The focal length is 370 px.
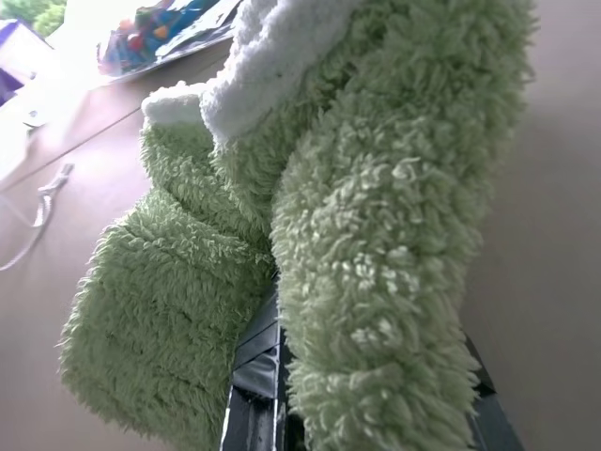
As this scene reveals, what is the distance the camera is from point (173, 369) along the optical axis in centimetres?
8.4

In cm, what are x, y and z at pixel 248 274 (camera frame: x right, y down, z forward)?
(-1.1, 1.2, 9.0)

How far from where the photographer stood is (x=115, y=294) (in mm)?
88

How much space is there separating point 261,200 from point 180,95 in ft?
0.165

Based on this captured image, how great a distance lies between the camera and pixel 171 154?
4.36 inches

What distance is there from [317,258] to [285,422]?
2.5 cm

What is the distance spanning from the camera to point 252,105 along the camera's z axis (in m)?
0.066

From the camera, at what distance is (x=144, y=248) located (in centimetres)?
9.0

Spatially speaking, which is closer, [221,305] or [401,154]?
[401,154]

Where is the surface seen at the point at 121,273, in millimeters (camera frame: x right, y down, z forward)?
(-42, 11, 89)

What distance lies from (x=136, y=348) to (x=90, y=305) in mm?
15

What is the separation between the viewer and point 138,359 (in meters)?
0.086

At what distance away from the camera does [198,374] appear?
8.3cm

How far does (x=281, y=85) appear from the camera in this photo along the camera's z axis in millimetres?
63

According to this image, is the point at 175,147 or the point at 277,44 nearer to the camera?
the point at 277,44

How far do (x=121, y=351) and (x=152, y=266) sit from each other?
0.069ft

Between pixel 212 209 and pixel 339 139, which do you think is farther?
pixel 212 209
